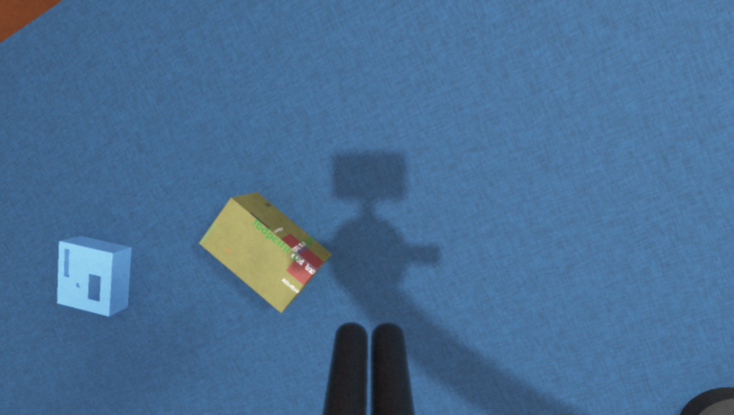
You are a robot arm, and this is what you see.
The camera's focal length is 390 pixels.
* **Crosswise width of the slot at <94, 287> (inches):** 0.6 inches
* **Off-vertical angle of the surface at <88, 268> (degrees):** 90 degrees
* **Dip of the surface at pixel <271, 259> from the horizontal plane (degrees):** 0 degrees
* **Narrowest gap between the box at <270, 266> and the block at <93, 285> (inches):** 5.1 inches
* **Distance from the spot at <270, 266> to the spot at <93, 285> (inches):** 9.7 inches
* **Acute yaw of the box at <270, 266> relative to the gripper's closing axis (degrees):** 38 degrees
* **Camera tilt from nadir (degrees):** 13 degrees
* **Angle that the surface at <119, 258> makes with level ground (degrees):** 90 degrees
